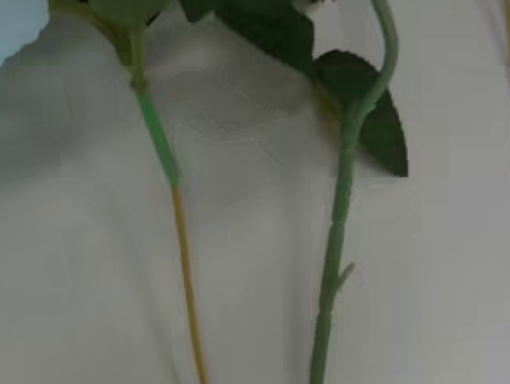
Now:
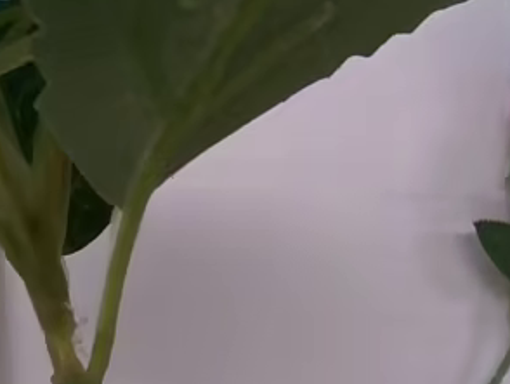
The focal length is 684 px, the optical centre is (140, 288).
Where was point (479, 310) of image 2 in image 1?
[270, 136]
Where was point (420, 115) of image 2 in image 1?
out of view
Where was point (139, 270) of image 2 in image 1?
out of view
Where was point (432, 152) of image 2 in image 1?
out of view
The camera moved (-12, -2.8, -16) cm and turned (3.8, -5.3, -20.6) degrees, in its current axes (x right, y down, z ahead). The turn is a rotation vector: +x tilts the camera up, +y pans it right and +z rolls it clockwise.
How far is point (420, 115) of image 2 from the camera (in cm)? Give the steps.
In image 1: out of view, so can't triangulate
Estimated depth ≈ 37.9 cm
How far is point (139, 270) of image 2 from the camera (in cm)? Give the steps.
In image 1: out of view, so can't triangulate
Estimated depth ≈ 37.6 cm
